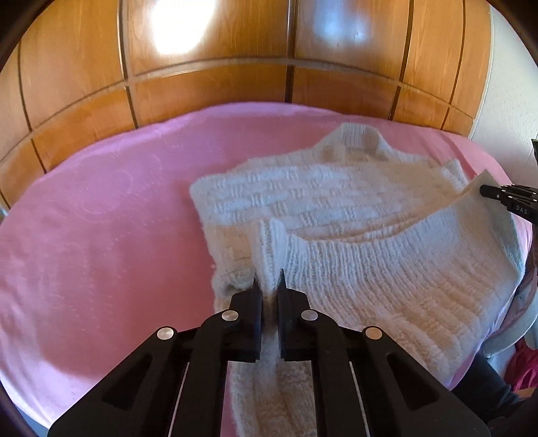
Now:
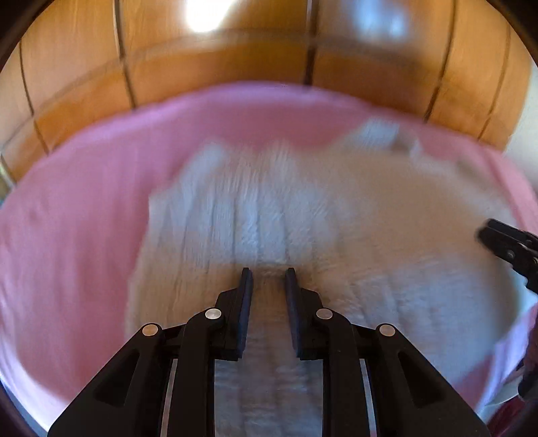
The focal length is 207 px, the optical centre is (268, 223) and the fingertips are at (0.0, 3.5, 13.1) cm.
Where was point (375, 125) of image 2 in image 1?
[347, 127]
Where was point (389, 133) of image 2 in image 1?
[359, 132]
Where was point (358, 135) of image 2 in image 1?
[336, 136]
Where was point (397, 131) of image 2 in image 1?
[365, 130]
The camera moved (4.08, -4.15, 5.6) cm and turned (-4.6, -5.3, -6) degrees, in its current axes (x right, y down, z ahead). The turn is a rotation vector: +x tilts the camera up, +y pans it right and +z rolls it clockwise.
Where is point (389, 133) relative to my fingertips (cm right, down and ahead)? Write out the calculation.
In image 1: (359, 132)
Lens distortion: too large to triangulate
Depth ~ 20.2 cm
Right of the camera ~ 14.7 cm
Down from the camera ~ -10.9 cm
Offset = (right, down, depth) - fingertips = (14.7, -10.9, 20.2) - (0.0, 3.5, 13.1) = (14.7, -14.4, 7.1) cm
Between the fingers? no
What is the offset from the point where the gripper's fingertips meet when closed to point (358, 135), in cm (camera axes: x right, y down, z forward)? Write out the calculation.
In image 1: (336, 136)
Lens distortion: noticeable, but triangulation still works here
With the camera's turn undone = (336, 136) rotated by (4.6, 5.3, 6) degrees = (371, 121)
Shift in y = 121 - 135 = -14 px
Pixels from centre = 121 - 223 = -102 px
Depth = (focal length * move down - pixels from centre * move ahead) / shift = (207 * (-4.15) - (-102) * 5.6) / (-14) = (-859.05 - (-571.2)) / (-14) = -287.85 / (-14) = 20.6 cm
Right of the camera ~ 10.3 cm
Down from the camera ~ -10.2 cm
Offset = (right, down, depth) - fingertips = (10.3, -10.2, 20.6) - (0.0, 3.5, 13.1) = (10.3, -13.7, 7.5) cm
Between the fingers? no
